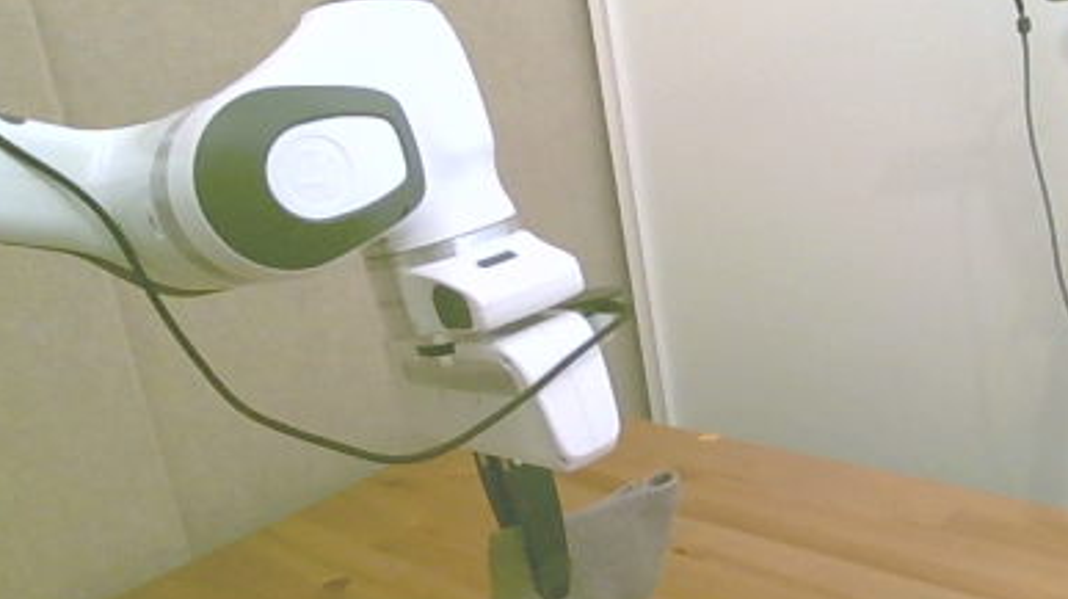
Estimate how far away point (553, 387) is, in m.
0.531
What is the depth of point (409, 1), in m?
0.555
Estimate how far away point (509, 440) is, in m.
0.579
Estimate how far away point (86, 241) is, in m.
0.548
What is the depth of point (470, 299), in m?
0.529
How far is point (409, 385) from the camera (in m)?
0.664
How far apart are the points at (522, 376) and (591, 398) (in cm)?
3.7
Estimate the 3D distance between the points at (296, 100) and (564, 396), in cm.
18.5
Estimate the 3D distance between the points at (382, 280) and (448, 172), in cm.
6.9
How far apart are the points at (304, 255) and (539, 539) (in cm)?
21.9
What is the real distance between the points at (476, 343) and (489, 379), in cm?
3.7
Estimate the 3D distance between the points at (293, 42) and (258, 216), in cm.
10.0
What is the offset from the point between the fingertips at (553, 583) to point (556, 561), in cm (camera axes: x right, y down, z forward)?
0.3, -1.6, -1.0
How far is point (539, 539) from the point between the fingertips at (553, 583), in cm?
3.7
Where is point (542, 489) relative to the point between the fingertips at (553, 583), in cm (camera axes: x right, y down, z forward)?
-0.3, -6.0, -2.5
